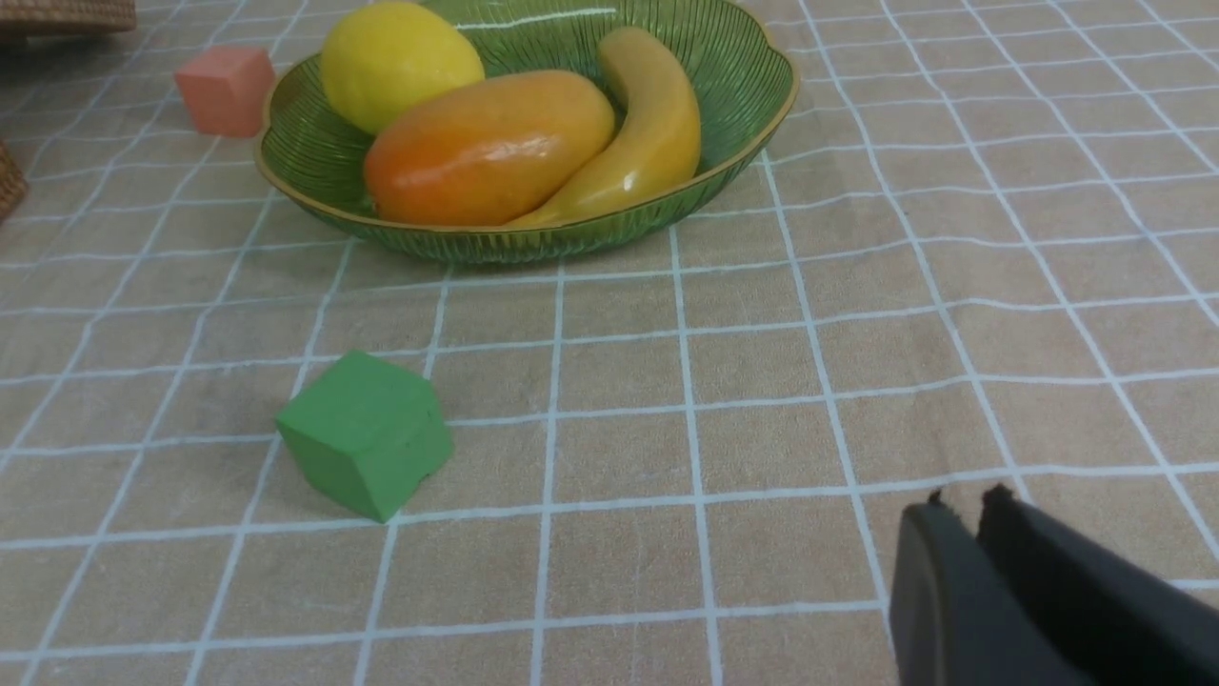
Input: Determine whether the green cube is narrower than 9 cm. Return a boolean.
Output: true
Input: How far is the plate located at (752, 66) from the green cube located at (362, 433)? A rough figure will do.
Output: roughly 27 cm
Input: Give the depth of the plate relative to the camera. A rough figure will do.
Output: roughly 42 cm
